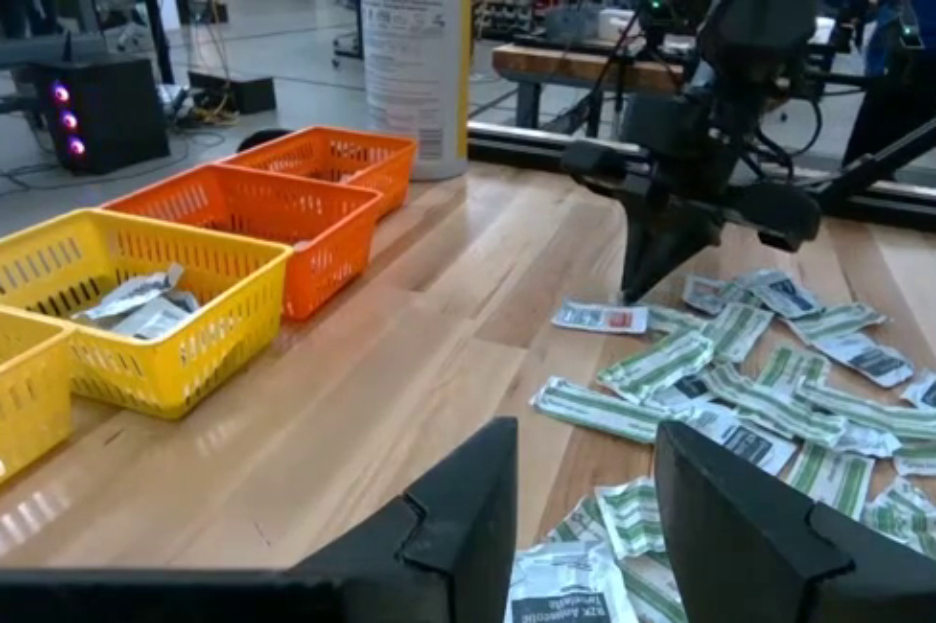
1. If this photo were rotated 90 degrees counterclockwise, would the small packet @ (x=858, y=351) be above or below the white packet @ (x=584, y=317)?
above
2. If the camera photo were rotated 360 degrees, which side of the white packet @ (x=584, y=317) would the small packet @ (x=858, y=351) appear on: left or right?
right
